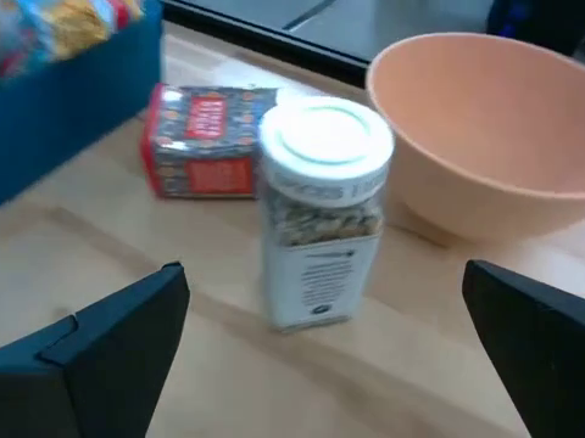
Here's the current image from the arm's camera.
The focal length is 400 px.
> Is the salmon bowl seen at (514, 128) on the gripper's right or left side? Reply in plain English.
Measured against the claw, the salmon bowl seen at (514, 128) lies right.
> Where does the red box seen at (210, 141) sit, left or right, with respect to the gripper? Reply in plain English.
The side of the gripper that the red box seen at (210, 141) is on is the left.
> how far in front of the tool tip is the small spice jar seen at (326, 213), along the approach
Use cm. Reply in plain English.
Counting only the direction the gripper points, the small spice jar seen at (326, 213) is ahead of the jaw tips by 2.8 cm.
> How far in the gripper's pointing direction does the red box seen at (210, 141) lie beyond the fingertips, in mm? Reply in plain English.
The remaining forward travel before the fingers are even with the red box seen at (210, 141) is 131 mm.
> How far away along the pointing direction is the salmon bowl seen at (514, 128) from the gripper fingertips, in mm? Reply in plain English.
The along-axis distance from the fingertips to the salmon bowl seen at (514, 128) works out to 170 mm.
